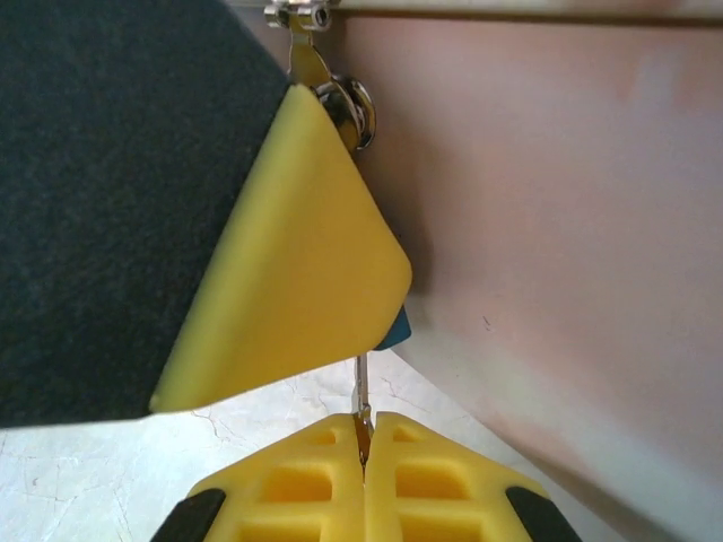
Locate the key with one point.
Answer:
(362, 395)

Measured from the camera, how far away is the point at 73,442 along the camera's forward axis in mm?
246

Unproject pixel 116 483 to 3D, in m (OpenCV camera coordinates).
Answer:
(-0.117, 0.103, 0.215)

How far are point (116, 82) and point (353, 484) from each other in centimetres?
5.8

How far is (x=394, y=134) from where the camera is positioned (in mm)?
73

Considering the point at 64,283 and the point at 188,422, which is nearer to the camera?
the point at 64,283

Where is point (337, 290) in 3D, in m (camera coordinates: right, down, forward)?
(-0.002, 0.002, 0.055)

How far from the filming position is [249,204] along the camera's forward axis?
0.04 meters

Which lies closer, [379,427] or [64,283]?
[64,283]

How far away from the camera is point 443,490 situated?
0.238ft

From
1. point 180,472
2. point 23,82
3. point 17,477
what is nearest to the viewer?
point 23,82

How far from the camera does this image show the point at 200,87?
3.9cm

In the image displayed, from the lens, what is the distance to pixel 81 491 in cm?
22.2

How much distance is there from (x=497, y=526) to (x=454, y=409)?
11.5 centimetres

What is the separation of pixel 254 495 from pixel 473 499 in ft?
0.10

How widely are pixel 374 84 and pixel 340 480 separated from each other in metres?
0.06

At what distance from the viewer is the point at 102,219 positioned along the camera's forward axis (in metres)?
0.04

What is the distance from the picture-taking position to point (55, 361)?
39 mm
